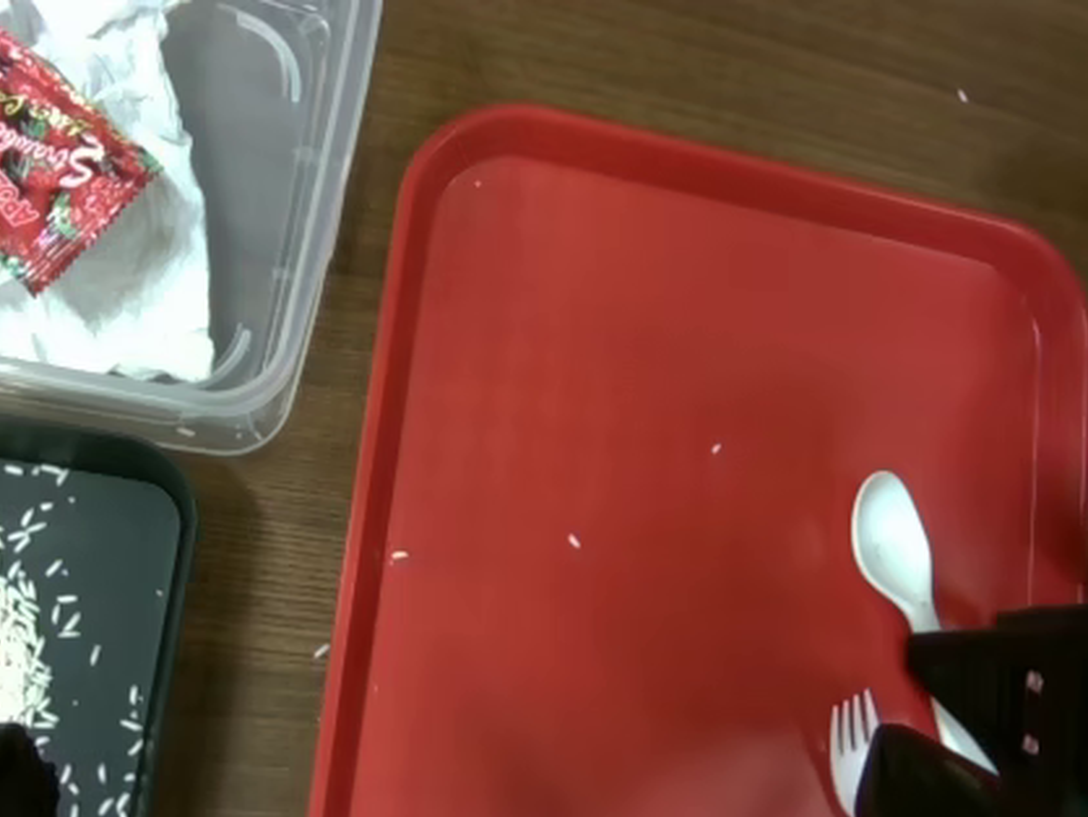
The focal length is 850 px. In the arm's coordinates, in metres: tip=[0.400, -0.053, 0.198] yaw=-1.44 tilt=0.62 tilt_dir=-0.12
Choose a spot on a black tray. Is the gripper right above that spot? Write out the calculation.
Black tray: at (118, 534)
Spot straight below the gripper: (348, 650)
Error right in the picture ≈ -0.078 m
Error up in the picture ≈ 0.037 m
Picture right, in the arm's axes = (cos(yaw), sin(yaw)) = (cos(-1.44), sin(-1.44)) = (0.130, -0.991)
Picture up, in the arm's axes = (-sin(yaw), cos(yaw)) = (0.991, 0.130)
Move = error right × picture right + error up × picture up = -0.078 × (0.130, -0.991) + 0.037 × (0.991, 0.130) = (0.027, 0.082) m
Target = tip + move = (0.400, -0.053) + (0.027, 0.082) = (0.427, 0.029) m
Distance to move = √(0.027² + 0.082²) = 0.086 m
Lined up (within 0.02 m)? 0.086 ≥ 0.02, so no
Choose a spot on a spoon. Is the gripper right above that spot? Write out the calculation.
Spoon: at (886, 532)
Spot straight below the gripper: (348, 650)
Error right in the picture ≈ 0.208 m
Error up in the picture ≈ 0.045 m
Picture right, in the arm's axes = (cos(yaw), sin(yaw)) = (cos(-1.44), sin(-1.44)) = (0.130, -0.991)
Picture up, in the arm's axes = (-sin(yaw), cos(yaw)) = (0.991, 0.130)
Move = error right × picture right + error up × picture up = 0.208 × (0.130, -0.991) + 0.045 × (0.991, 0.130) = (0.072, -0.200) m
Target = tip + move = (0.400, -0.053) + (0.072, -0.200) = (0.472, -0.253) m
Distance to move = √(0.072² + (-0.200)²) = 0.213 m
Lined up (within 0.02 m)? 0.213 ≥ 0.02, so no
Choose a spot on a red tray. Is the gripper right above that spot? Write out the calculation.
Red tray: at (667, 297)
Spot straight below the gripper: (348, 650)
Error right in the picture ≈ 0.122 m
Error up in the picture ≈ 0.136 m
Picture right, in the arm's axes = (cos(yaw), sin(yaw)) = (cos(-1.44), sin(-1.44)) = (0.130, -0.991)
Picture up, in the arm's axes = (-sin(yaw), cos(yaw)) = (0.991, 0.130)
Move = error right × picture right + error up × picture up = 0.122 × (0.130, -0.991) + 0.136 × (0.991, 0.130) = (0.151, -0.103) m
Target = tip + move = (0.400, -0.053) + (0.151, -0.103) = (0.551, -0.156) m
Distance to move = √(0.151² + (-0.103)²) = 0.183 m
Lined up (within 0.02 m)? 0.183 ≥ 0.02, so no
